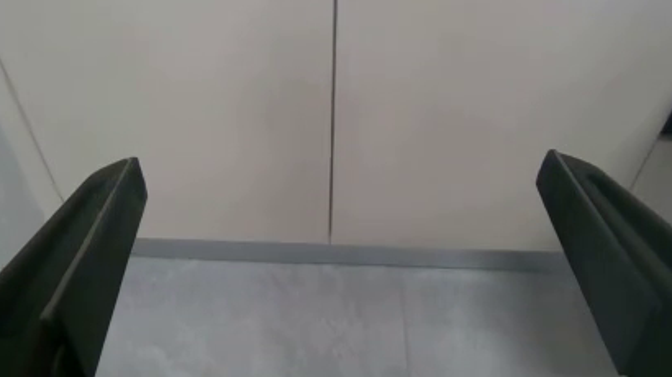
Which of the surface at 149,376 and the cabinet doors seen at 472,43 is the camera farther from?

the surface at 149,376

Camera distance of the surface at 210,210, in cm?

80.6 cm

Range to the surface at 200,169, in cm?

74.9 cm

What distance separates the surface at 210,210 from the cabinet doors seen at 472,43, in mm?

441 mm

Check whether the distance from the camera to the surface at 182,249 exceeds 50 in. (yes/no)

no

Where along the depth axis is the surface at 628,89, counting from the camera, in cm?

64.6 cm

